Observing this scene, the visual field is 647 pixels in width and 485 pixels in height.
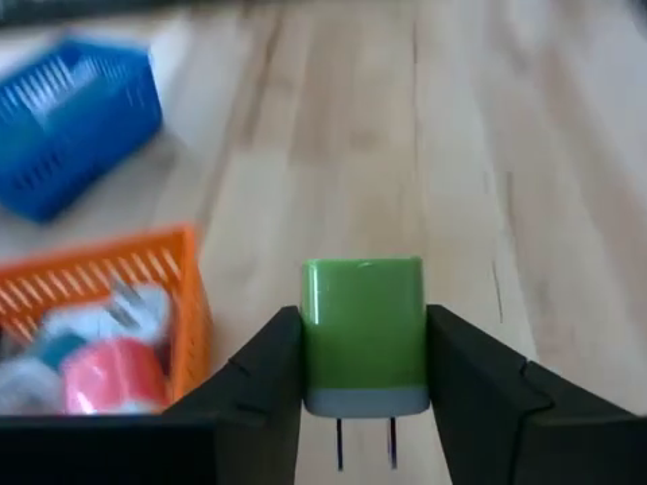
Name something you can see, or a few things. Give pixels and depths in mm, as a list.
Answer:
- green charger plug (363, 334): 88 mm

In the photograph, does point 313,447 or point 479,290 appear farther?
point 479,290

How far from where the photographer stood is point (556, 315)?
19.7cm

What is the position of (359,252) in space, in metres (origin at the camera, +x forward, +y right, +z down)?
(0.241, 0.020, 0.006)

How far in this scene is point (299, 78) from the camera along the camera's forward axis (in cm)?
36.8

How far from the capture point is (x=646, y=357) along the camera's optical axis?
0.586 ft

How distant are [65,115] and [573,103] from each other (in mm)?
357

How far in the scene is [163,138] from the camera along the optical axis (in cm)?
34.5

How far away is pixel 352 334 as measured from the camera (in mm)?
88

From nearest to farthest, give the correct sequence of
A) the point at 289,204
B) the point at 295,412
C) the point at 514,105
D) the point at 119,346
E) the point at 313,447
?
the point at 295,412 < the point at 119,346 < the point at 313,447 < the point at 289,204 < the point at 514,105

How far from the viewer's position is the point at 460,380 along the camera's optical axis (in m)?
0.08

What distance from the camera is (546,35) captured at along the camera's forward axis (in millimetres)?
350

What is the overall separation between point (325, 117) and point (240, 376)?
28.2cm

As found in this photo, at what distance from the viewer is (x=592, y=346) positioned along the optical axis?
0.18 m

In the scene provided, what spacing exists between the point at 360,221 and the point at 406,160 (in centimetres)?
5.8

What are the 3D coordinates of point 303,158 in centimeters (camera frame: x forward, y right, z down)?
(30.1, -1.3, -5.8)

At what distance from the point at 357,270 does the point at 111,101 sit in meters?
0.28

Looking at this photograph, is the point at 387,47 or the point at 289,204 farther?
the point at 387,47
